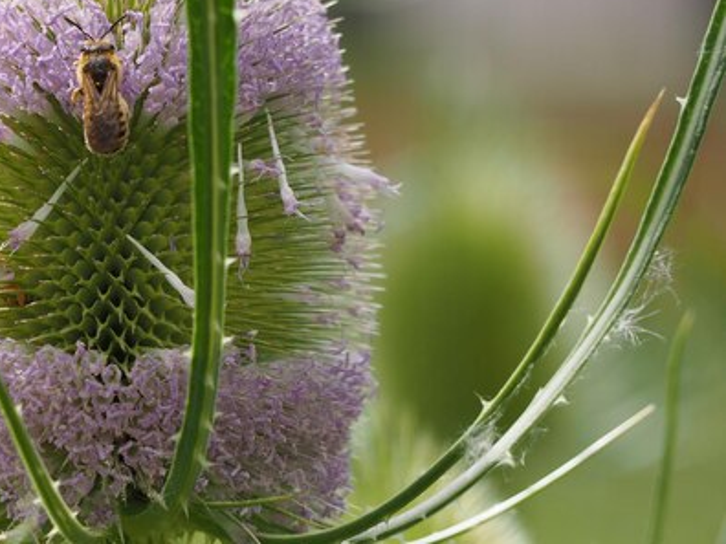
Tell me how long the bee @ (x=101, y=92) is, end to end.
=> 1.0 centimeters.
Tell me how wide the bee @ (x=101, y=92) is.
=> 0.4 centimeters.
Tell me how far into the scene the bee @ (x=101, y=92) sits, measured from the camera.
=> 17.1 centimeters.
